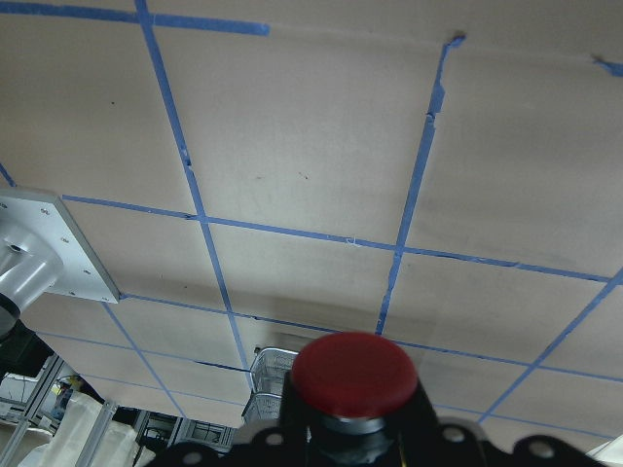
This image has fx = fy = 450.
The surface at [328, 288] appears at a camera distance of 62 cm.
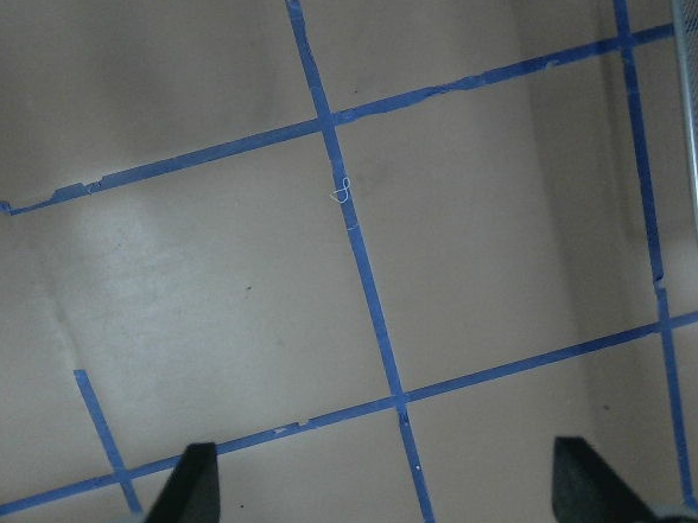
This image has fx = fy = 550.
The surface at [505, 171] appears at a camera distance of 43 cm.
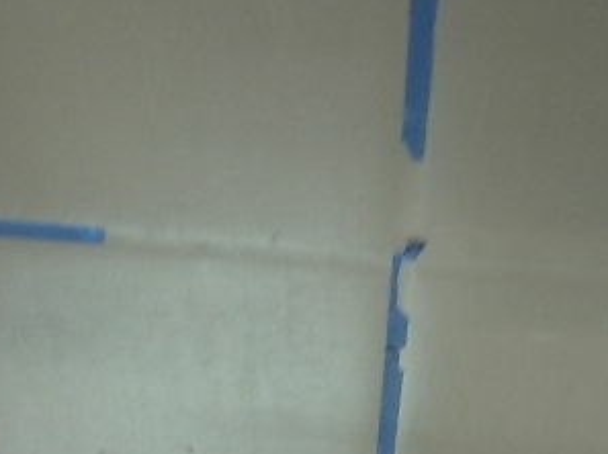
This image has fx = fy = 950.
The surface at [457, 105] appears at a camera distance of 37 cm.
